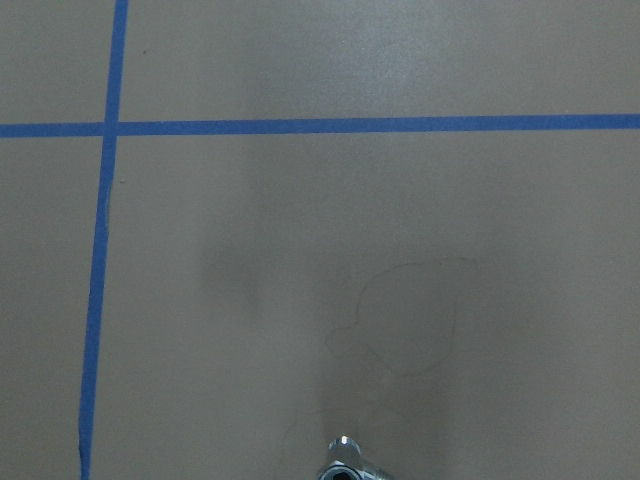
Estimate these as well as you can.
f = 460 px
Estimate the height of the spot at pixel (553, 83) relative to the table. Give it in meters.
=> Its height is 0.000 m.
